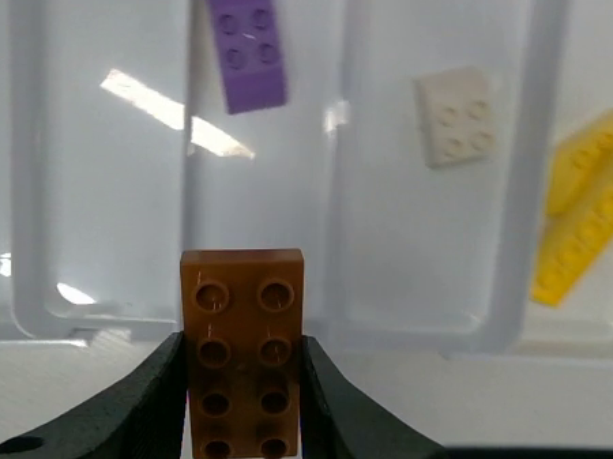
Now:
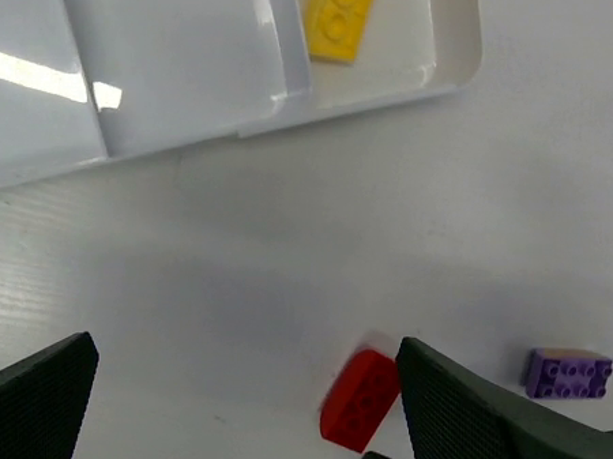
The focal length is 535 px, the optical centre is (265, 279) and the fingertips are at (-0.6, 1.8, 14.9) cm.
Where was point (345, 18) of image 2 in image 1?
[561, 272]
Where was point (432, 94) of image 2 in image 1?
out of view
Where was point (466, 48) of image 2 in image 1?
out of view
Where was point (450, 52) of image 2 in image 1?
out of view
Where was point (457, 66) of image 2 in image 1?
out of view
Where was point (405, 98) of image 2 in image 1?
[599, 363]
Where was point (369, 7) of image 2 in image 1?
[585, 268]
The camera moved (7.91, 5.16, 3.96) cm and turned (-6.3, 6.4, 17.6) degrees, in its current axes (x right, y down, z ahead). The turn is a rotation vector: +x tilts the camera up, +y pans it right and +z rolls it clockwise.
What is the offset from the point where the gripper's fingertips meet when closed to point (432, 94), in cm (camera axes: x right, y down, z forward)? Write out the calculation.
Same point in image 1: out of view, so can't triangulate
Depth: about 28.0 cm
Right of the camera = (x - centre x) * depth / focal length = (432 - 265) * 28.0 / 535 = 8.7 cm
Down from the camera = (y - centre y) * depth / focal length = (94 - 279) * 28.0 / 535 = -9.7 cm
Offset = (right, down, depth) - fingertips = (8.7, -9.7, 28.0) - (-0.6, 1.8, 14.9) = (9.3, -11.5, 13.1) cm
Between the fingers? no
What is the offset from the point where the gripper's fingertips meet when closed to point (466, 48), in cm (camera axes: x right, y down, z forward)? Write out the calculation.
Same point in image 1: out of view, so can't triangulate
Depth: about 27.9 cm
Right of the camera: about 10.6 cm
Down from the camera: about -12.2 cm
Offset = (right, down, depth) - fingertips = (10.6, -12.2, 27.9) - (-0.6, 1.8, 14.9) = (11.2, -14.0, 13.0) cm
Between the fingers? no
